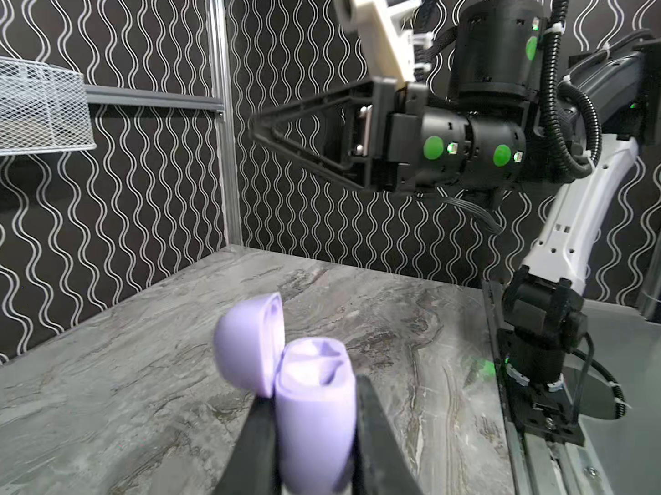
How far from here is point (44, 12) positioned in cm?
47.9

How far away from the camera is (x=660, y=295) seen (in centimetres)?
60.5

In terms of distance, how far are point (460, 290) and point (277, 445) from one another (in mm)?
706

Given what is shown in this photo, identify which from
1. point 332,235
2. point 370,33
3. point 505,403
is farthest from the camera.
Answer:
point 332,235

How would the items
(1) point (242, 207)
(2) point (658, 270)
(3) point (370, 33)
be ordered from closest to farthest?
(3) point (370, 33)
(2) point (658, 270)
(1) point (242, 207)

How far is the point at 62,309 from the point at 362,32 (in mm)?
700

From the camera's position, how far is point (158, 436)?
1.248ft

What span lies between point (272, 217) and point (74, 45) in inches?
22.49

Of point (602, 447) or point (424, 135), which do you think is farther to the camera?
point (602, 447)

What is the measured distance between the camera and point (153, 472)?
344 mm

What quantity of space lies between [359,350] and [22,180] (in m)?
0.63

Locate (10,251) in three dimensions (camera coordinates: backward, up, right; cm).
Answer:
(-49.4, -0.6, -53.6)

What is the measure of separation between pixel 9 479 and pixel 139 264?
1.455 ft

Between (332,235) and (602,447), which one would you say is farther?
(332,235)

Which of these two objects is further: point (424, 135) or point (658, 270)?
point (658, 270)

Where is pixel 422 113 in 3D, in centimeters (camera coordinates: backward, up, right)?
(-17.9, 7.5, 5.5)

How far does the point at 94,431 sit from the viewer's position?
38.2 cm

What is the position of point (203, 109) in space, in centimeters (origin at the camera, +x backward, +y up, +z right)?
(-80.3, 35.8, -35.1)

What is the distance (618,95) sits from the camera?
1.086 ft

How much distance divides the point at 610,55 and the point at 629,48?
0.054ft

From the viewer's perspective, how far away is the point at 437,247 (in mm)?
768

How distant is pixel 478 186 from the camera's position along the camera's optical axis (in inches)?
9.32

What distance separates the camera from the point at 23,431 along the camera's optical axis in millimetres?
381
